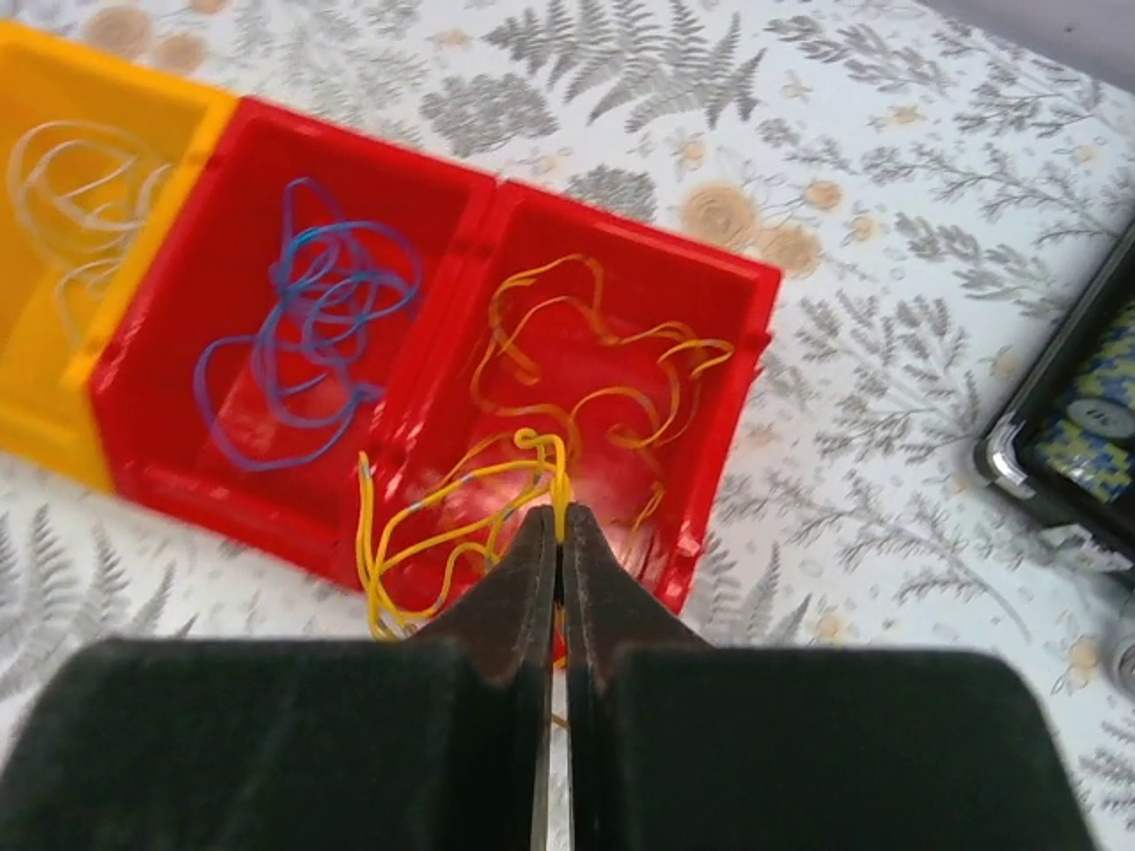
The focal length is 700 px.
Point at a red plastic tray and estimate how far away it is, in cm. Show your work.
Position in the image: (206, 291)
Endpoints: (188, 520), (370, 139)
Span in the image = sqrt((370 - 188)^2 + (520 - 139)^2) = 422 px
Physical span: about 17.9 cm
Depth = focal length * physical span / span in the image = 700 * 17.9 / 422 = 29.7 cm
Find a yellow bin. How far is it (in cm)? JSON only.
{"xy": [109, 140], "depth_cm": 34.7}
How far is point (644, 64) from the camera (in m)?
0.388
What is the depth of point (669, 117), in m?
0.380
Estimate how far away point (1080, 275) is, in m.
0.357
